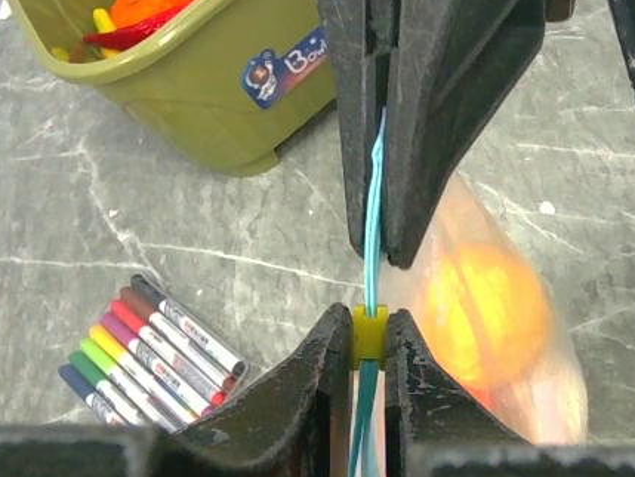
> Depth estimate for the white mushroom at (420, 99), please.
Not found
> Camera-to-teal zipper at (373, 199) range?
Around 14.3 cm
